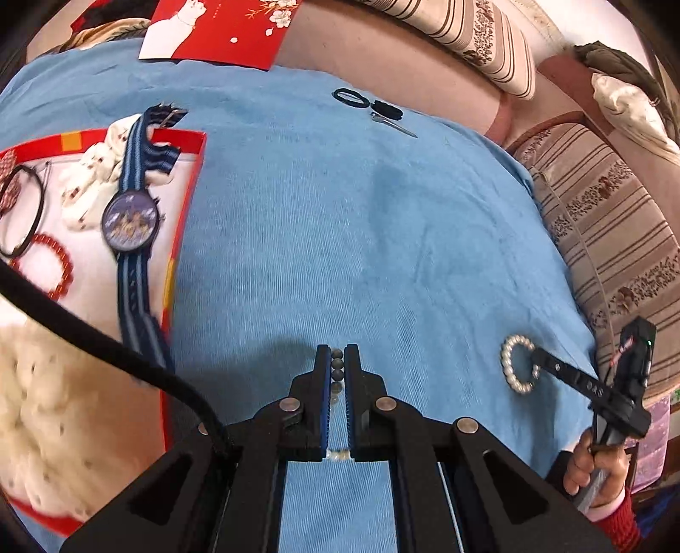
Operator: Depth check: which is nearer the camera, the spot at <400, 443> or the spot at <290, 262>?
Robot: the spot at <400, 443>
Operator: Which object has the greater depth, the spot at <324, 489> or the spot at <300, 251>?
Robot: the spot at <300, 251>
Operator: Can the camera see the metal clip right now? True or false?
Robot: true
